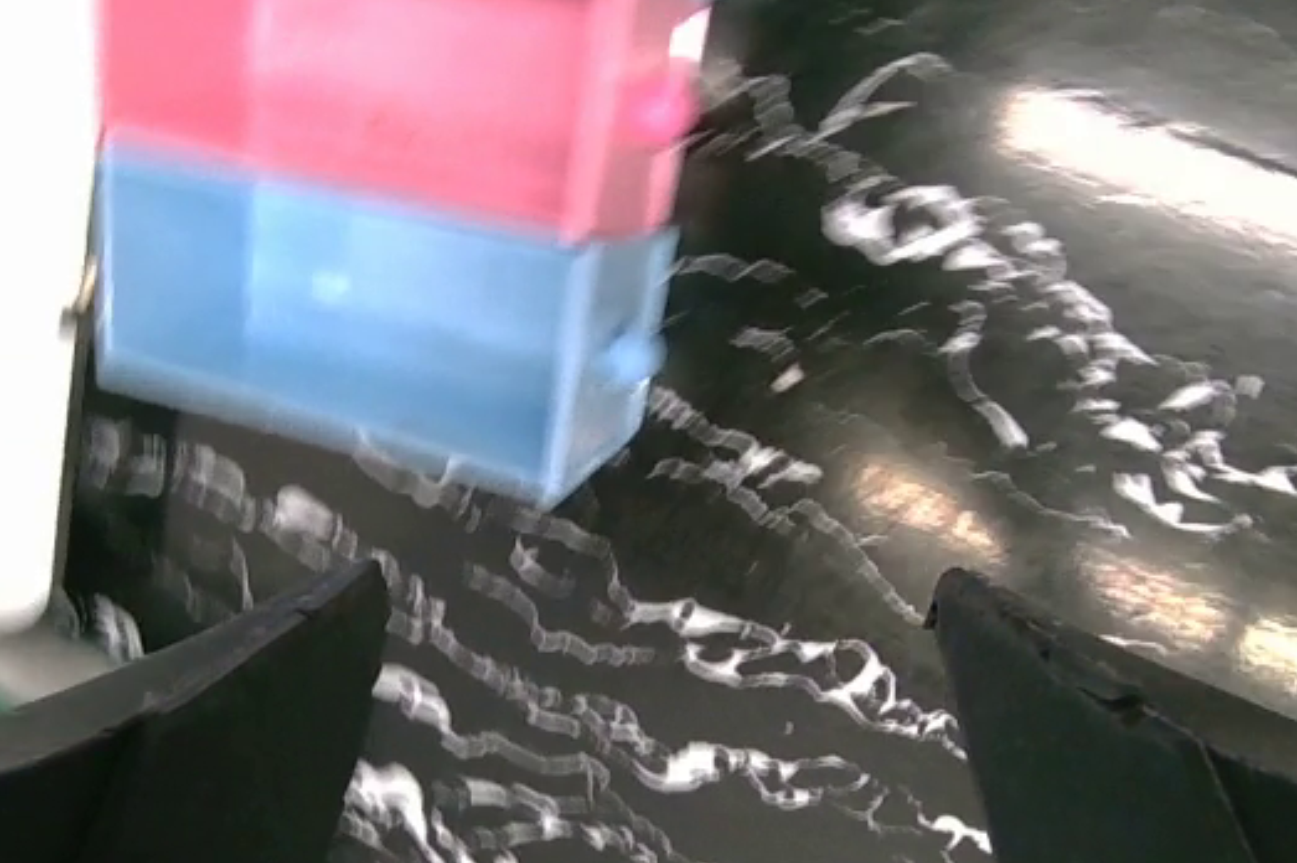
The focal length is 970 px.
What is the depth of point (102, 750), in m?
0.08
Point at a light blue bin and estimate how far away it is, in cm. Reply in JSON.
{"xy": [331, 318], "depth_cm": 36.6}
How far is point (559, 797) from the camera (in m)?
0.40
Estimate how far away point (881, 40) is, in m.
0.30
